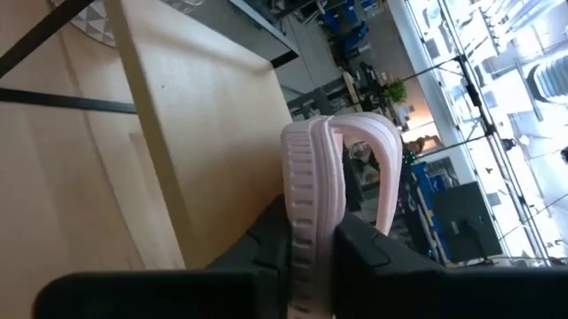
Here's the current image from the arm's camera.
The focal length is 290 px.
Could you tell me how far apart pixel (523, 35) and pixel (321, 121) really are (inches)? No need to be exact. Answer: about 173 inches
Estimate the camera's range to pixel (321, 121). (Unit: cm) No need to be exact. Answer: about 9 centimetres
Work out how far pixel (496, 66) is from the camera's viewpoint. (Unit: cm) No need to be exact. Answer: about 363 centimetres
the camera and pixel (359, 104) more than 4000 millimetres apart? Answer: no
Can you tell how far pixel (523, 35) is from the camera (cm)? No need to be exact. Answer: about 325 centimetres
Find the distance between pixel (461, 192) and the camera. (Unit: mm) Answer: about 2642 millimetres
